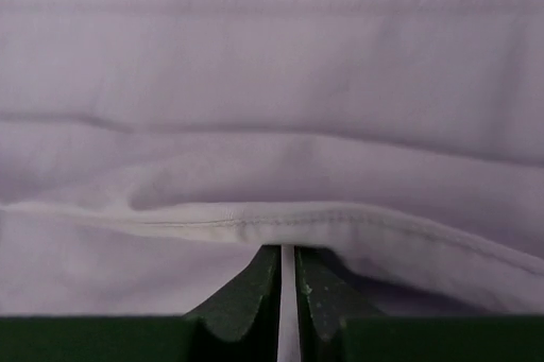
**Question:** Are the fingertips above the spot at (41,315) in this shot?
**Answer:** Yes.

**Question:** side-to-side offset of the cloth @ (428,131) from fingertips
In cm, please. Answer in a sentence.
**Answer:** Seen from the wrist camera, the cloth @ (428,131) is offset from the fingertips by 5.4 centimetres right.

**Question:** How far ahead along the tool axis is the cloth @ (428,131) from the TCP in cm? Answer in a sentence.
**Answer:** Looking down the gripper's axis, the fingertips are behind the cloth @ (428,131) by 3.6 centimetres.

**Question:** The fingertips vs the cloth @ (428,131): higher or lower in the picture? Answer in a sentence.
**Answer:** In the picture, the fingertips appear lower than the cloth @ (428,131).

